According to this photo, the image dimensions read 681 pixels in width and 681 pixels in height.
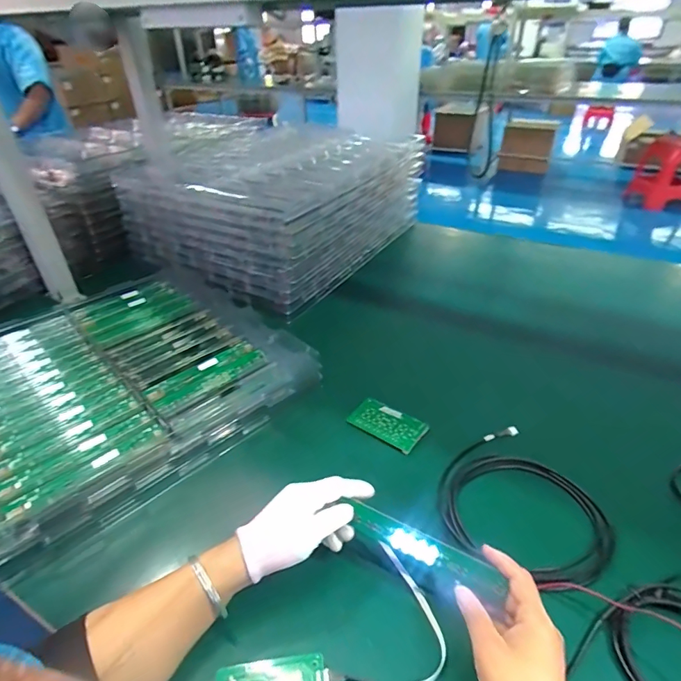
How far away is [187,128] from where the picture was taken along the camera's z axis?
1.346 m

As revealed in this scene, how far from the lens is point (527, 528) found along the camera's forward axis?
1.663ft

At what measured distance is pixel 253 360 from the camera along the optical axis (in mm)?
686

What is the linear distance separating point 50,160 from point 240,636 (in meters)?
1.128

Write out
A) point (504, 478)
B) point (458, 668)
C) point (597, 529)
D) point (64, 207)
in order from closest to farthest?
1. point (458, 668)
2. point (597, 529)
3. point (504, 478)
4. point (64, 207)

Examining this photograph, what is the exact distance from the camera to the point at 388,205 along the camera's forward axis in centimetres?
109.8

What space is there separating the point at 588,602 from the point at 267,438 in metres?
0.425

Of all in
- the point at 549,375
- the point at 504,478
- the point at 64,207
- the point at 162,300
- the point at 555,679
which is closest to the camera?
the point at 555,679

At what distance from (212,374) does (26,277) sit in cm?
55.5

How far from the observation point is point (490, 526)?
20.32 inches

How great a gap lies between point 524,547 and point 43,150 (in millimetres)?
1353

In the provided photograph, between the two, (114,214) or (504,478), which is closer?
(504,478)

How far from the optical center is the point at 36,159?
1033 mm

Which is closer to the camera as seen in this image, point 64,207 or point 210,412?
point 210,412

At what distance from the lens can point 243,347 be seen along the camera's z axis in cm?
71.2

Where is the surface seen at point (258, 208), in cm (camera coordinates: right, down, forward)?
(-14.3, -23.2, 76.8)

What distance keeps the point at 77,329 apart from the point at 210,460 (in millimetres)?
356

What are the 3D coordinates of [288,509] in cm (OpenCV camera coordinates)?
(-5.2, 16.9, 44.0)

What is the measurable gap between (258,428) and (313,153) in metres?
0.741

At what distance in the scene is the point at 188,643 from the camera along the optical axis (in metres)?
0.392

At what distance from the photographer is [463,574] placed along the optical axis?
1.355 ft

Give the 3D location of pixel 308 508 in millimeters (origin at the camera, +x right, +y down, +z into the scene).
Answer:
(-32, 170, 445)

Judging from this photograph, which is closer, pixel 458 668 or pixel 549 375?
pixel 458 668
